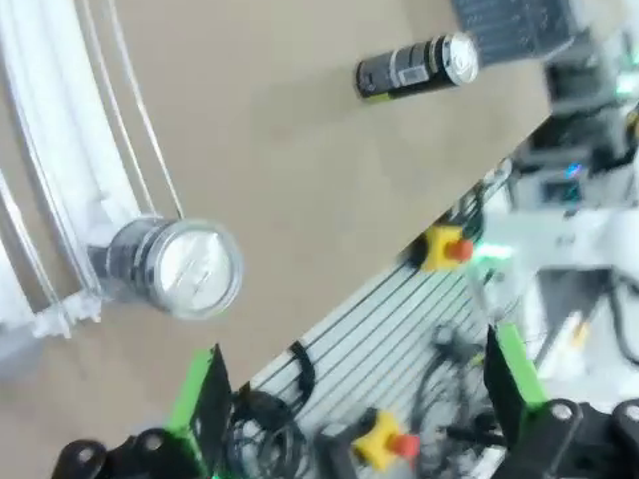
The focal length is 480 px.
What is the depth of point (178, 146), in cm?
40.0
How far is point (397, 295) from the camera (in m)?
0.834
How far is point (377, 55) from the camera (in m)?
0.544
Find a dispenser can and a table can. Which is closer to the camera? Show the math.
Dispenser can: pixel (169, 264), depth: about 24.3 cm
Table can: pixel (417, 69), depth: about 49.6 cm
Comparison: 24.3 < 49.6
Answer: dispenser can
